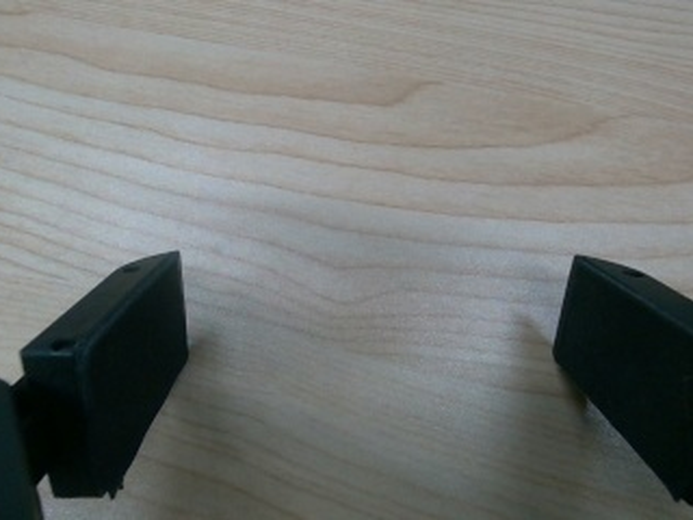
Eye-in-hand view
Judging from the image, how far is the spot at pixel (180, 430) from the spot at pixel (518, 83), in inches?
Around 5.8 inches.
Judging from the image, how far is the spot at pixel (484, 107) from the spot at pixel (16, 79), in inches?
Around 6.1 inches.
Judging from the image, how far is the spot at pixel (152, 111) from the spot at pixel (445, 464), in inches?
Around 5.3 inches.
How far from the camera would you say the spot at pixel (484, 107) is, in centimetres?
The depth is 15.4 centimetres.
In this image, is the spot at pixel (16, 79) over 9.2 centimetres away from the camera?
yes
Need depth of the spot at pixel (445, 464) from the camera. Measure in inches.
Estimated at 4.3 inches.
